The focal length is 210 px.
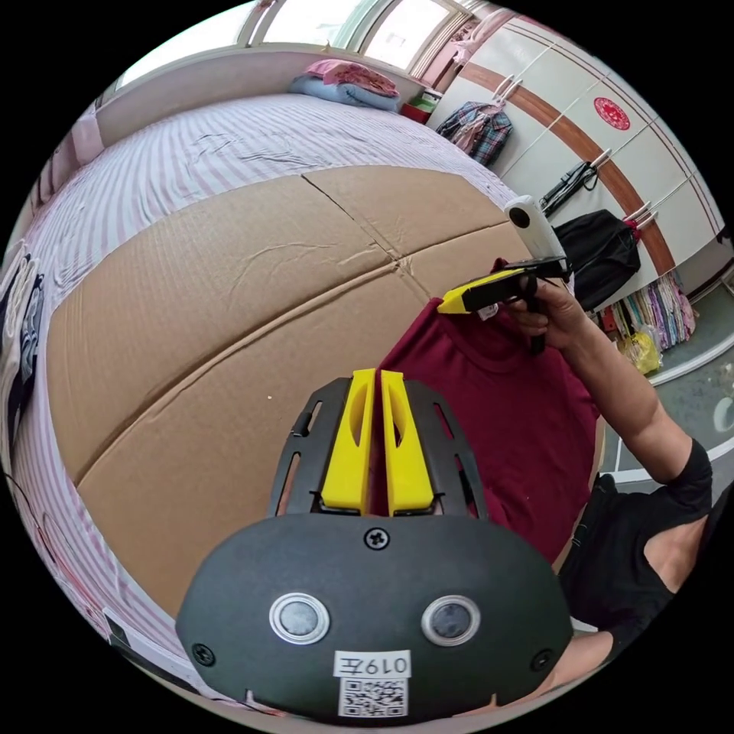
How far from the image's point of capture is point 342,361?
23.8 cm

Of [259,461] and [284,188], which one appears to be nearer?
[259,461]

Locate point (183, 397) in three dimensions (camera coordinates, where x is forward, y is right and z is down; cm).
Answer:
(16.7, -18.6, 2.4)

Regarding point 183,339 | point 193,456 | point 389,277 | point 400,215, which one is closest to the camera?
point 193,456

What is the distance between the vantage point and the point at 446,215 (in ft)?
1.398

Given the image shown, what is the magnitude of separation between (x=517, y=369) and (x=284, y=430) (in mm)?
378

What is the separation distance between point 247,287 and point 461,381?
299 mm

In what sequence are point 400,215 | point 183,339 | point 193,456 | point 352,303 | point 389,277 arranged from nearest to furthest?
1. point 193,456
2. point 183,339
3. point 352,303
4. point 389,277
5. point 400,215

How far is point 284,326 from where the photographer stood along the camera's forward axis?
0.739 ft

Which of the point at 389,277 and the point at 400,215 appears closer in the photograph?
the point at 389,277

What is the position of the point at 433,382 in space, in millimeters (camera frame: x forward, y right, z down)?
(262, 80, 12)

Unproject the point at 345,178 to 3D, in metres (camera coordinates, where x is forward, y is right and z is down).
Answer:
(0.346, -0.050, -0.412)

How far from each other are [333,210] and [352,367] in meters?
0.279

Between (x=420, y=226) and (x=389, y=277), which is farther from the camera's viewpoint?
(x=420, y=226)

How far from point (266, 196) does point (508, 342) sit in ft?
1.633

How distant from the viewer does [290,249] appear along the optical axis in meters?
0.254

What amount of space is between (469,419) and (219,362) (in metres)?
0.308

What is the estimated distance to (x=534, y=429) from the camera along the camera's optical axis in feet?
1.026

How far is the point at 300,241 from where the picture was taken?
0.263 m

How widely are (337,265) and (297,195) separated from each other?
185 millimetres

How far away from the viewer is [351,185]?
34.4 cm

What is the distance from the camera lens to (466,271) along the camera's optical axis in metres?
0.377

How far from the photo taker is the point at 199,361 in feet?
0.597
